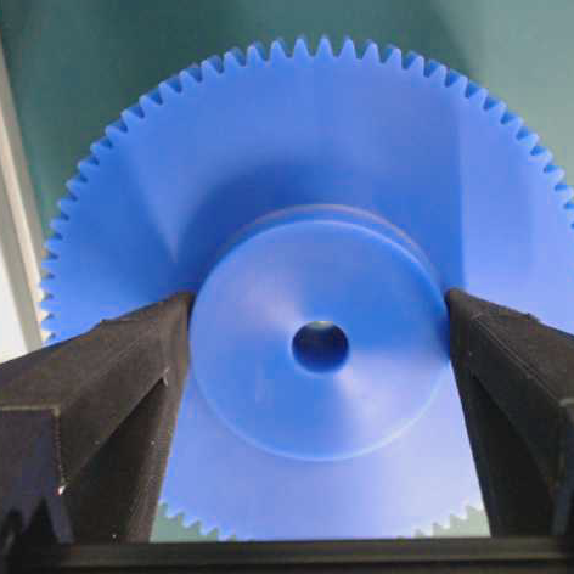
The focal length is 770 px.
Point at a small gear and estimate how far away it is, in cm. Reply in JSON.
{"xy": [316, 343], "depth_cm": 17.4}
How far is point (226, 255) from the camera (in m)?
0.159
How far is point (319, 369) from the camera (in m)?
0.168
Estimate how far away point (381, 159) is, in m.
0.167
